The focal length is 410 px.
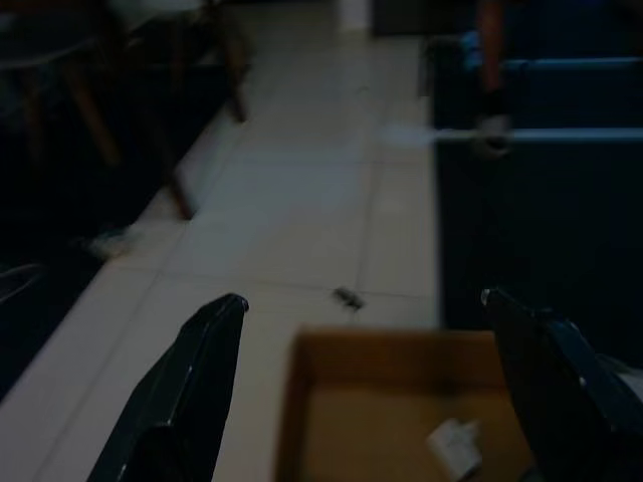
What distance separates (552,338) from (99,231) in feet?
3.965

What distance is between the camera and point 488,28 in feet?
3.993

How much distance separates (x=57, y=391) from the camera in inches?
34.77

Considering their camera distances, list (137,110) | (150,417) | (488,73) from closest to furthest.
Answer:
(150,417) → (137,110) → (488,73)

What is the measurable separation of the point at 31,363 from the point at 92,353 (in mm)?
142

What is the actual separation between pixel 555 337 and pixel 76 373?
1.057 m

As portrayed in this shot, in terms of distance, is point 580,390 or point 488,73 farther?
point 488,73

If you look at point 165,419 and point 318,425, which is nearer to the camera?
point 165,419

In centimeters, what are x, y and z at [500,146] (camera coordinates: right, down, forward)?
(55.5, -30.0, 127.7)

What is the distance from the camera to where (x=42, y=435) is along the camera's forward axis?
2.716 feet

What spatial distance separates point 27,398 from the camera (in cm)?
87.9

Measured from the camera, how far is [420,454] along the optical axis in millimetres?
714

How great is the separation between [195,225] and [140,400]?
1.174 metres

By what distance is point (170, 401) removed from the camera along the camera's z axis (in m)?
0.069

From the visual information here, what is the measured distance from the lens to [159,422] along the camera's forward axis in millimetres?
65

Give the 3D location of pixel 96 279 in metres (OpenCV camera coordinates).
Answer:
(-0.605, 0.102, 1.084)

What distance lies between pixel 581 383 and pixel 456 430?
74.2cm

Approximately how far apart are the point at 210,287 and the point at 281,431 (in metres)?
0.494

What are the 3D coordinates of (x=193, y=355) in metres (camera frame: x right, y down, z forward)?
(-0.025, 0.022, 0.078)

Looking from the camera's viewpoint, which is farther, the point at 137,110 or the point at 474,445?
the point at 137,110

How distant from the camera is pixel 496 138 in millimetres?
1265

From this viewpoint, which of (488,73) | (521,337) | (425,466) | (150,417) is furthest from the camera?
(488,73)

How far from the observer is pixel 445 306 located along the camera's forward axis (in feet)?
3.012
